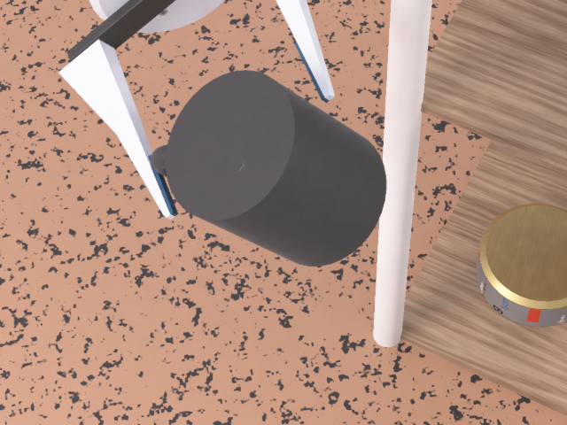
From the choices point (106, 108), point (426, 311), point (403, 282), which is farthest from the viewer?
point (426, 311)

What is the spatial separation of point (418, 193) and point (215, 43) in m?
0.213

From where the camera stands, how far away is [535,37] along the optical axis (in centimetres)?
78.7

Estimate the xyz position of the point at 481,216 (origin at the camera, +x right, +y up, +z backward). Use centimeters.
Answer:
(14.6, -0.3, -105.4)

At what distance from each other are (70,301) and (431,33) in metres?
0.363

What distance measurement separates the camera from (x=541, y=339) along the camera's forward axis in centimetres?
100.1

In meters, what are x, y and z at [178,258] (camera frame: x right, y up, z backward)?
(-0.077, -0.033, -1.051)

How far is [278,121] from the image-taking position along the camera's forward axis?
23.84 inches

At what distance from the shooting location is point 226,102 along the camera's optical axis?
625mm

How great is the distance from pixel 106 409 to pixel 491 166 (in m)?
0.338

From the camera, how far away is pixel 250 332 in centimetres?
101.8

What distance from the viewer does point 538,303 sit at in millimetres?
978

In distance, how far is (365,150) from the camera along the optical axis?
2.144 feet

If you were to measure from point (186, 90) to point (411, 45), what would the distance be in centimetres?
43.9

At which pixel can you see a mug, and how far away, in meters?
[274, 169], 0.599 meters

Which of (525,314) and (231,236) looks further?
(231,236)

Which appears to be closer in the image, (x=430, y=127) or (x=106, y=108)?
(x=106, y=108)

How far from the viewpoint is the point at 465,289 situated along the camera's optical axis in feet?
3.356
